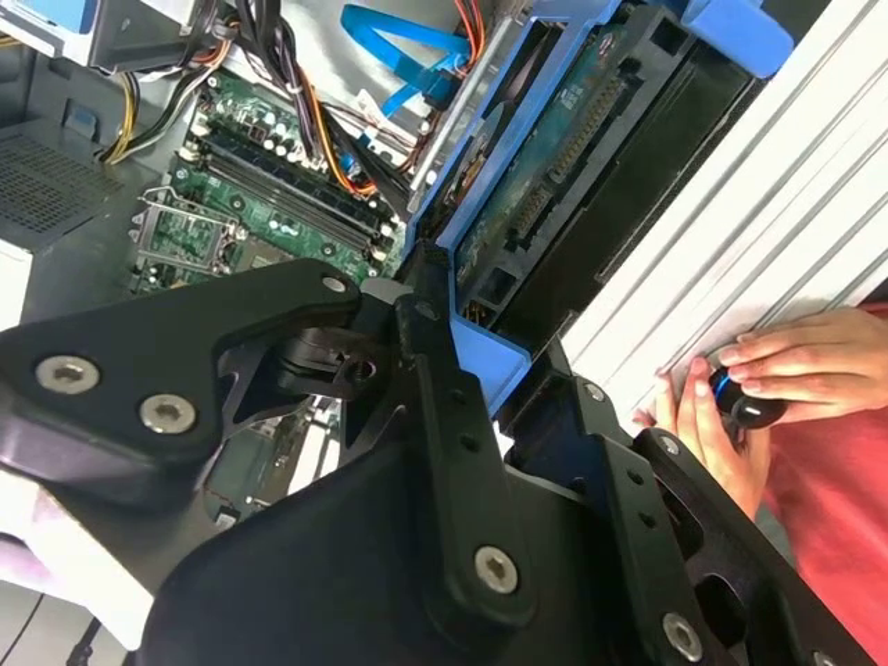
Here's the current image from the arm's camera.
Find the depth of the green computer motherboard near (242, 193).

16.2 inches.

